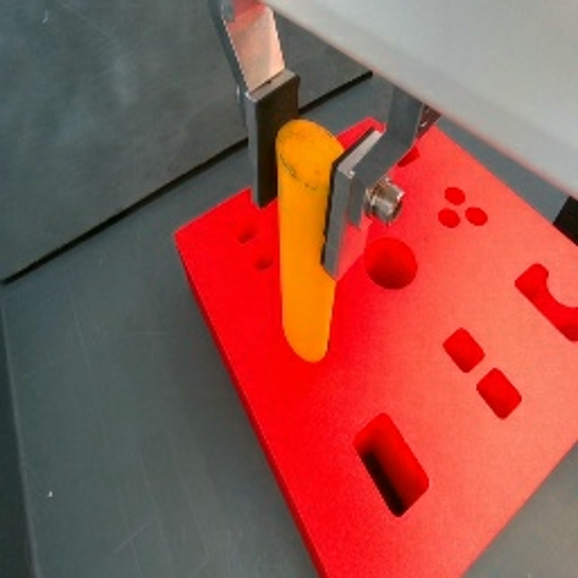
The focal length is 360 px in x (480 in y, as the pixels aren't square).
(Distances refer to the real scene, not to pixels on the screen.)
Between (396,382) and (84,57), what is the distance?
34.0cm

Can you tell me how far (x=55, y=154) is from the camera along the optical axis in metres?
0.320

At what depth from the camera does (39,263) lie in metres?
0.329

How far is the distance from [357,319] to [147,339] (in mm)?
168

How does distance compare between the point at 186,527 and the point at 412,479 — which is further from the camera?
the point at 186,527

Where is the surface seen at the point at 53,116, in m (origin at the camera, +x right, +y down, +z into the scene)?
(-0.207, -0.119, 0.316)

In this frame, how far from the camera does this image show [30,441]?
0.820 feet

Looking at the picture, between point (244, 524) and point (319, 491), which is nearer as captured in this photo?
point (319, 491)

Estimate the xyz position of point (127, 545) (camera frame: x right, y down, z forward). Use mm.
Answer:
(-95, 117, 216)

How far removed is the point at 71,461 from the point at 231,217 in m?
0.171

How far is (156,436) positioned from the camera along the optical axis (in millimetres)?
246

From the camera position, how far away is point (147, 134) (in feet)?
1.139

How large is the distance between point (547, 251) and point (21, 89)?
429mm

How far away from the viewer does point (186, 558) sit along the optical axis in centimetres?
21.1

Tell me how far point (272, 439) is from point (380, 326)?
0.084 meters

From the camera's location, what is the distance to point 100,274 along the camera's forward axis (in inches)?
12.53

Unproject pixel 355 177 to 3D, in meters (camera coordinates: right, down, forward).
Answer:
(0.023, -0.027, 0.111)

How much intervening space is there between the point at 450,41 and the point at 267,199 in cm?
10.2

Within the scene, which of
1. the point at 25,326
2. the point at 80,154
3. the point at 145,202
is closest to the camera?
the point at 25,326

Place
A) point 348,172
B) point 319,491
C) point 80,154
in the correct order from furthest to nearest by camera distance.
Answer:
point 80,154 > point 319,491 > point 348,172

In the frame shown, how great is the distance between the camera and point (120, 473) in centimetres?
23.6

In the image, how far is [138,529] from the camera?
8.65 inches
